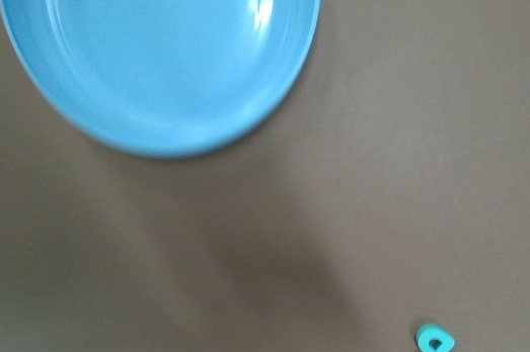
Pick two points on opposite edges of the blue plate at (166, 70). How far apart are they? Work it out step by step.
Real size: about 17.3 cm
Edge pixels: (26, 70), (299, 70)
Size in the image = 299 - 26 = 273 px
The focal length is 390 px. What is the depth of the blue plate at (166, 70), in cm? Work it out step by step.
Depth = focal length * real size / size in the image = 390 * 17.3 / 273 = 24.7 cm
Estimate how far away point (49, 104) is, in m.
0.276
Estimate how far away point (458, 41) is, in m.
0.256
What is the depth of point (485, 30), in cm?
25.4
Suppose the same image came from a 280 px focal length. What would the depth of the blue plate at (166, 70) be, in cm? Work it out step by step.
Depth = focal length * real size / size in the image = 280 * 17.3 / 273 = 17.7 cm
